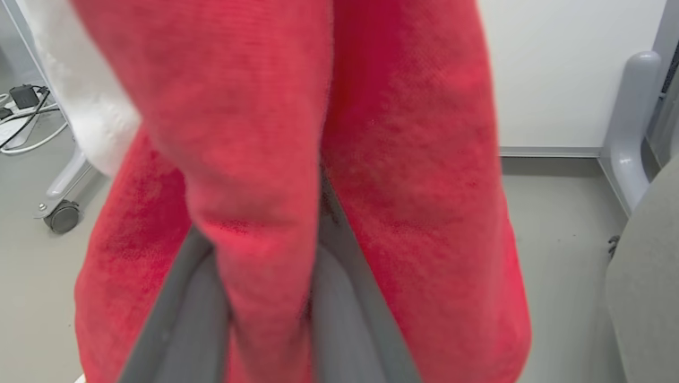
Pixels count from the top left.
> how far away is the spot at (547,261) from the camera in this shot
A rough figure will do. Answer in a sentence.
The spot at (547,261) lies at roughly 0.68 m from the camera.
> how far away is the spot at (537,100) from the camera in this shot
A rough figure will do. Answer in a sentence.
The spot at (537,100) lies at roughly 0.67 m from the camera.
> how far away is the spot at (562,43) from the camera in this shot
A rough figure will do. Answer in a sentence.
The spot at (562,43) lies at roughly 0.61 m from the camera.
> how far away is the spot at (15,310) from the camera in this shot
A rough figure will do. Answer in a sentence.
The spot at (15,310) lies at roughly 0.68 m from the camera.
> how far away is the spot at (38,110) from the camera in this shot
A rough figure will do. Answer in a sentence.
The spot at (38,110) lies at roughly 1.12 m from the camera.
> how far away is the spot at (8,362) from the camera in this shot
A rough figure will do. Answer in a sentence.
The spot at (8,362) lies at roughly 0.62 m from the camera.
